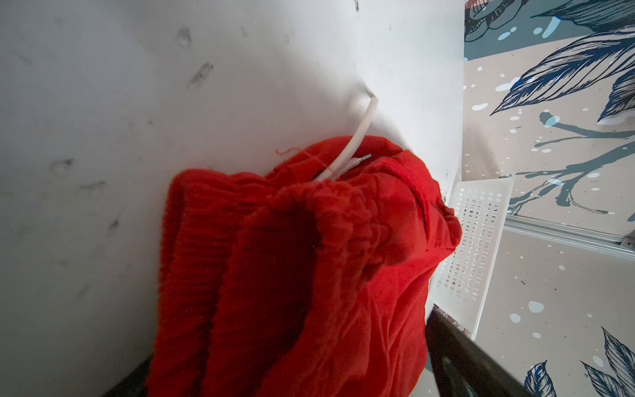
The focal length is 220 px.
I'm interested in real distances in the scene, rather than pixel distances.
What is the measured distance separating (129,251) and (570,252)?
100.4 cm

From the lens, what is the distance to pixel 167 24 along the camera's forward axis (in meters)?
0.07

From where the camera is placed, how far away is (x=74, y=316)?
0.06 m

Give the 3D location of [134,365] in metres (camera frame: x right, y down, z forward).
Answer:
(-0.064, 0.056, 0.078)

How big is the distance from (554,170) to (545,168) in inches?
0.65

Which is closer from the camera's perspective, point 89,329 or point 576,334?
point 89,329

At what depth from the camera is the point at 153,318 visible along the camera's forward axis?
80mm

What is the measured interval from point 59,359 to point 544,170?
81.1cm

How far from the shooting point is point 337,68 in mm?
130

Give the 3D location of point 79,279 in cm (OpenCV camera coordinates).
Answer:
(-6.7, 2.3, 6.3)

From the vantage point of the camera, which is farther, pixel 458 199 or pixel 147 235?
pixel 458 199

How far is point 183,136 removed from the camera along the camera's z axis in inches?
3.00

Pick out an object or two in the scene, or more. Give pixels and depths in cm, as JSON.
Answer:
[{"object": "smooth white drawstring", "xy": [354, 141], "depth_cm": 13.0}]

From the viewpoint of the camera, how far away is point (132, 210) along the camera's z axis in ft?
0.23

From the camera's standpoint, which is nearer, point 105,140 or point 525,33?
point 105,140

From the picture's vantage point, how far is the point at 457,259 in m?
0.49

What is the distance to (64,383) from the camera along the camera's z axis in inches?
2.55

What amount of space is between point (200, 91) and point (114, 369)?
0.300ft
